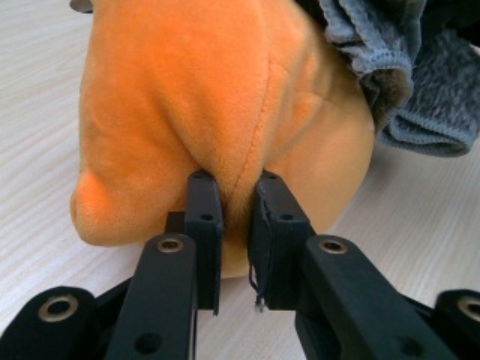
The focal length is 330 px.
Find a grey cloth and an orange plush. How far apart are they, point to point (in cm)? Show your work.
Grey cloth: at (423, 84), depth: about 14.9 cm
Orange plush: at (221, 93), depth: about 9.0 cm
Gap in the image plane: about 9.8 cm
Depth gap = 14.9 - 9.0 = 5.9 cm
Distance = sqrt(gap in the image plane^2 + depth gap^2) = sqrt(9.8^2 + 5.9^2) = 11.4 cm
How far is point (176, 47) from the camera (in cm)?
9.1
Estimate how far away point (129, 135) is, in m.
0.100
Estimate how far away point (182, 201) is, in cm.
11.2
